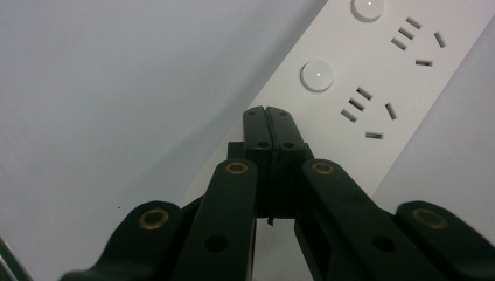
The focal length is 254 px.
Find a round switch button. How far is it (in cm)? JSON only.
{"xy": [316, 76], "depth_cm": 11.5}
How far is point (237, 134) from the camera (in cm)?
10.6
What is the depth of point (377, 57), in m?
0.117
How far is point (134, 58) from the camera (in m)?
0.149
